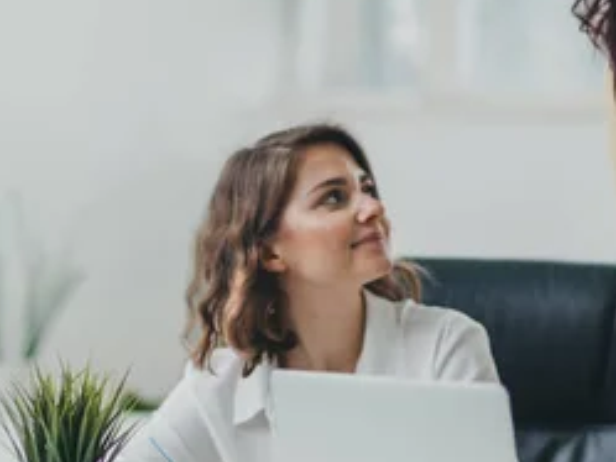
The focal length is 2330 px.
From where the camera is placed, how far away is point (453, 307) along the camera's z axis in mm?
3472

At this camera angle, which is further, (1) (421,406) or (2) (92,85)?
(2) (92,85)

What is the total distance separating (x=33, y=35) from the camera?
5601 millimetres

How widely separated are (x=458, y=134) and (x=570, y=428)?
7.27ft

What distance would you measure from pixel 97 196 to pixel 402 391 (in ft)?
11.7

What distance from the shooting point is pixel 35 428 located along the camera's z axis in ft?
8.09

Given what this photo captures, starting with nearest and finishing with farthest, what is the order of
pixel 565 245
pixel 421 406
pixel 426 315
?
1. pixel 421 406
2. pixel 426 315
3. pixel 565 245

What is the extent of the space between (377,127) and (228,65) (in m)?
0.46

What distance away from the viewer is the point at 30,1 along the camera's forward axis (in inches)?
220

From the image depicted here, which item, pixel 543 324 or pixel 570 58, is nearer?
pixel 543 324

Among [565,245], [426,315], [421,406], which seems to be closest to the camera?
[421,406]

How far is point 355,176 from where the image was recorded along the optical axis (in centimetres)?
331

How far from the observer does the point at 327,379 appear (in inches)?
89.5

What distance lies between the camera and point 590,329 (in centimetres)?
339

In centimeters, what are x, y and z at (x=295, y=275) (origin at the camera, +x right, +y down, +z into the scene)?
(-2, 6, 328)

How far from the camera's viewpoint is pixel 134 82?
5.77 meters

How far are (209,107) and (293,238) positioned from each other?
8.73 feet

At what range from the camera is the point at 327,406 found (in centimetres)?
227

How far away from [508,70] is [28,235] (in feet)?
3.99

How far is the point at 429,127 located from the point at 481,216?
0.30 metres

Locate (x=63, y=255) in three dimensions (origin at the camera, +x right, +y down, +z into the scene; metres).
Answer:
(-0.59, 0.06, 5.62)

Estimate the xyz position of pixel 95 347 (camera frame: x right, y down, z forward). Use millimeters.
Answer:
(-520, 284, 5726)

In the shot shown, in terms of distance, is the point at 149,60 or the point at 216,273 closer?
the point at 216,273
